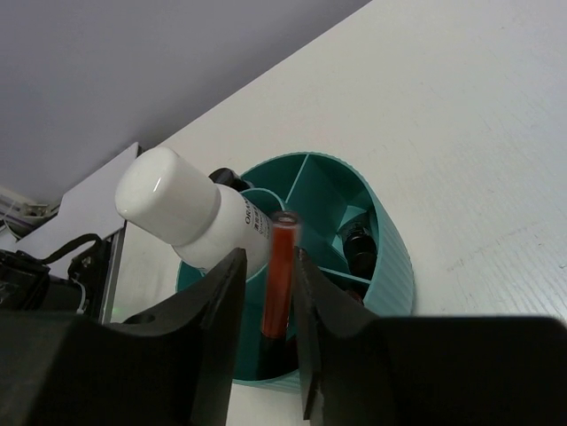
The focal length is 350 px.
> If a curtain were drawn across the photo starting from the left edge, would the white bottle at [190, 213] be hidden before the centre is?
Yes.
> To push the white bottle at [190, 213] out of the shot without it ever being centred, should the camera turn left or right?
Right.
